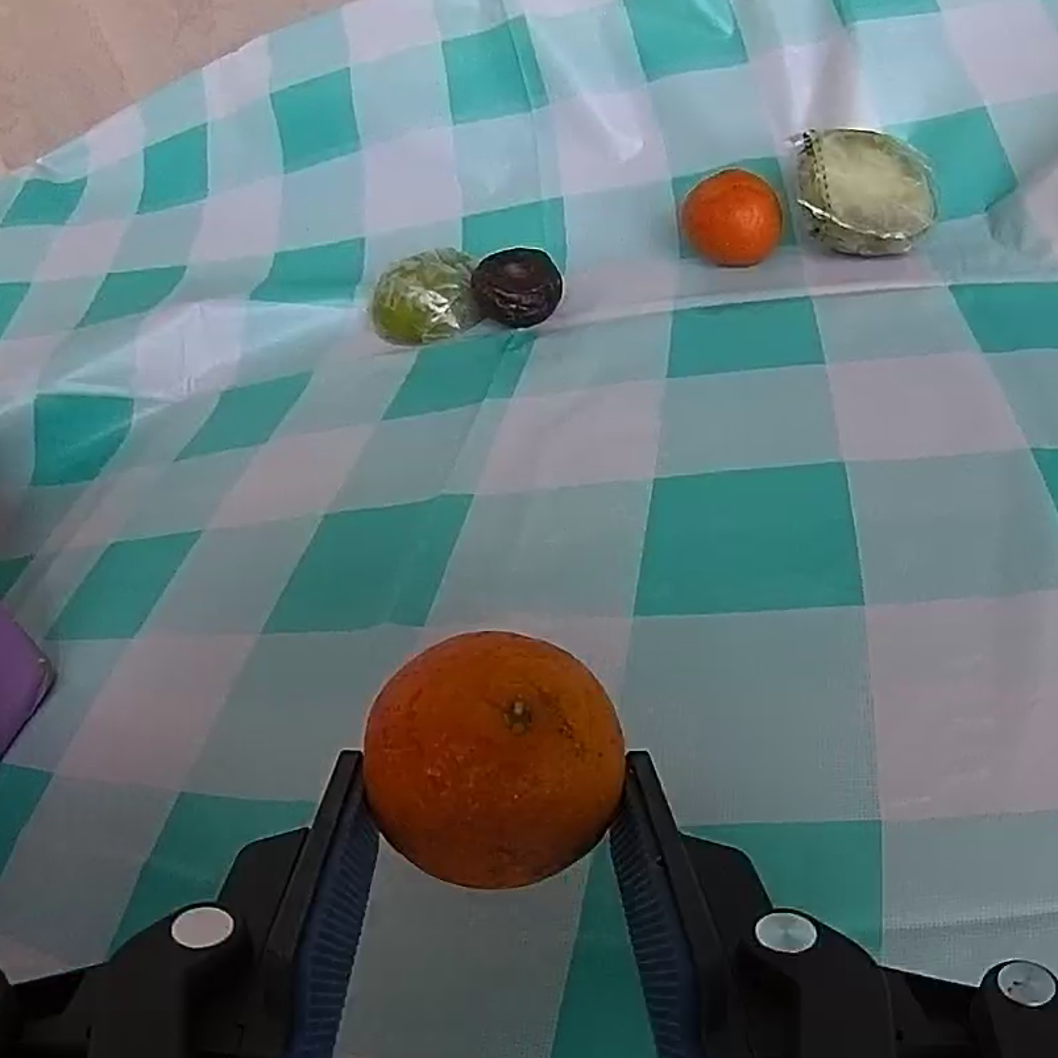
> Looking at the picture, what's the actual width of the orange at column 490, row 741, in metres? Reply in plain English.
From the image, the width of the orange at column 490, row 741 is estimated at 0.036 m.
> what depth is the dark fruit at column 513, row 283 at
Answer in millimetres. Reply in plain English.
The z-distance from the camera to the dark fruit at column 513, row 283 is 332 mm.
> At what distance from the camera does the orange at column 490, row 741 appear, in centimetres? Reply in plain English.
The orange at column 490, row 741 is at a depth of 10.3 cm.
